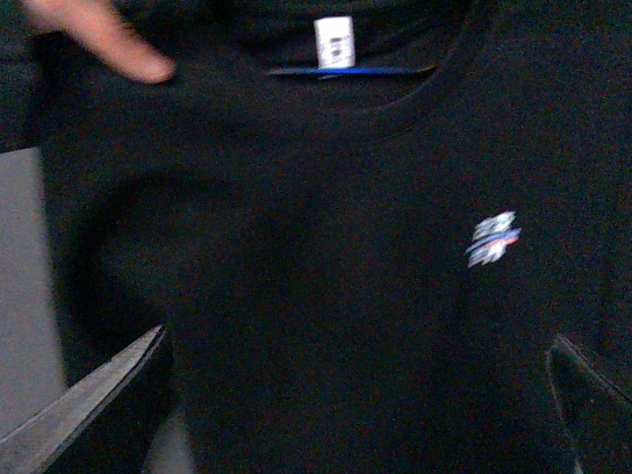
Measured at the fingertips, my distance to the label at 336,43 is twenty centimetres.
